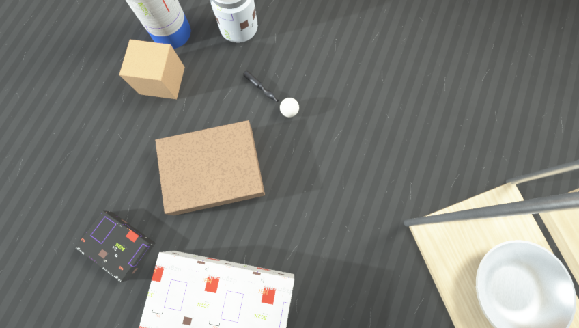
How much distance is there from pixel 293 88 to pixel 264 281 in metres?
0.343

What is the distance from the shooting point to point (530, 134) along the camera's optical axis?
567 millimetres

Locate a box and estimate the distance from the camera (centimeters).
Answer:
[208, 168], 51.4 centimeters

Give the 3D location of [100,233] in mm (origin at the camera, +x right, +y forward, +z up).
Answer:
(-304, 506, -111)

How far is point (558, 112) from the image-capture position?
57.7 centimetres

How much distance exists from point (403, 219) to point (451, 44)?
0.355 m

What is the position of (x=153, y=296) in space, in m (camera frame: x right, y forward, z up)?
(-0.195, 0.450, -0.190)

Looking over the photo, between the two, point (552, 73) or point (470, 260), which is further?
point (552, 73)

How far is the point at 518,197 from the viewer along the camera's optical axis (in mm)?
531

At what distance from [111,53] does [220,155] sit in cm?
31.9

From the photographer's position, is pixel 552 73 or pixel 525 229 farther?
pixel 552 73

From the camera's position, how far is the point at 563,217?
241 millimetres

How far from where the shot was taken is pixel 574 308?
46.0cm

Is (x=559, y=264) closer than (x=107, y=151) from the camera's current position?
Yes

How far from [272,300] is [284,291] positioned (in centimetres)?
2.1

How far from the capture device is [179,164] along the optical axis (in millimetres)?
516

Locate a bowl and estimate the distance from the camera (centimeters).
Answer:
(525,288), 49.4 centimeters

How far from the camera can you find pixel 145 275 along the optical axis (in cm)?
51.6

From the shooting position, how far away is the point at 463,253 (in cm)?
51.1
